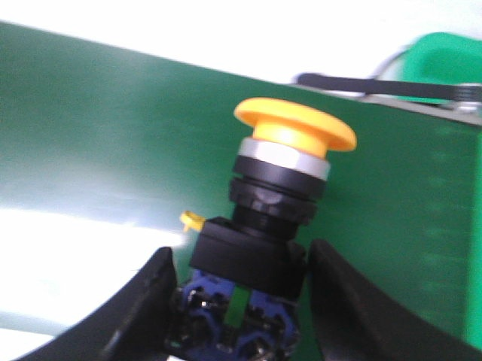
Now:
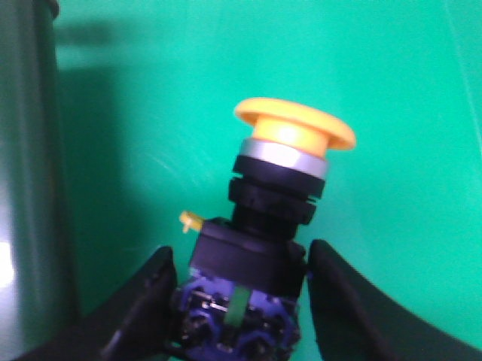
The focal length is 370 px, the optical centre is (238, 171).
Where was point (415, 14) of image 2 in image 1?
out of view
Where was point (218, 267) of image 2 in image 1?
moved
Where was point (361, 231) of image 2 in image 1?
out of view
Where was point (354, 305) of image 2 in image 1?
on the gripper
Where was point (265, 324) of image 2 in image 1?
moved
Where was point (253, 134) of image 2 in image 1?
moved
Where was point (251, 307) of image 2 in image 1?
moved
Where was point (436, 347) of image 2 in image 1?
on the gripper
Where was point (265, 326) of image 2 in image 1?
moved
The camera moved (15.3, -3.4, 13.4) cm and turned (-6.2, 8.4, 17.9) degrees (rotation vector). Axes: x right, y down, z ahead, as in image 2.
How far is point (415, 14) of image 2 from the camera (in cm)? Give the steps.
In image 1: out of view, so can't triangulate
Estimated depth ~ 21.2 cm
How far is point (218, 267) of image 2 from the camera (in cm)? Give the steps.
In image 1: it moved, so can't triangulate
Estimated depth ~ 9.8 cm
